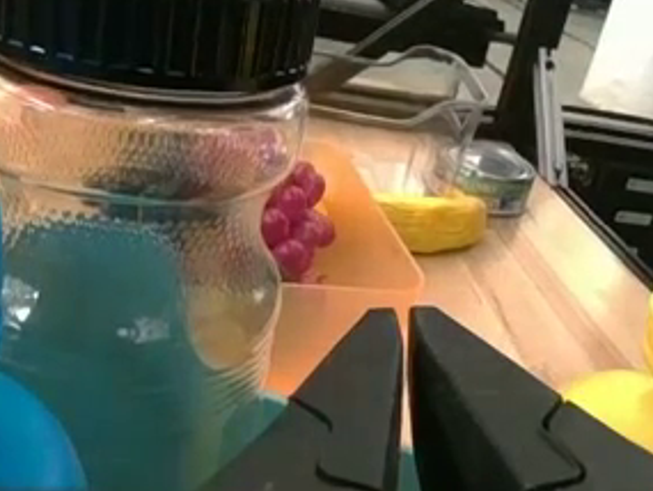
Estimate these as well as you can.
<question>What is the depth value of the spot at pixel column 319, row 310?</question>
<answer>32.4 cm</answer>
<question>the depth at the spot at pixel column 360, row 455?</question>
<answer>6.4 cm</answer>
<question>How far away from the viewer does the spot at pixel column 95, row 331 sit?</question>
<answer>14.7 cm</answer>
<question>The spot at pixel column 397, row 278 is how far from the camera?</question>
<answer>36.7 cm</answer>
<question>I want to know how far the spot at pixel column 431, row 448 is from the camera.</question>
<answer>9.1 cm</answer>
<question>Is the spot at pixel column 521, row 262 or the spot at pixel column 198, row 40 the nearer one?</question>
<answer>the spot at pixel column 198, row 40</answer>
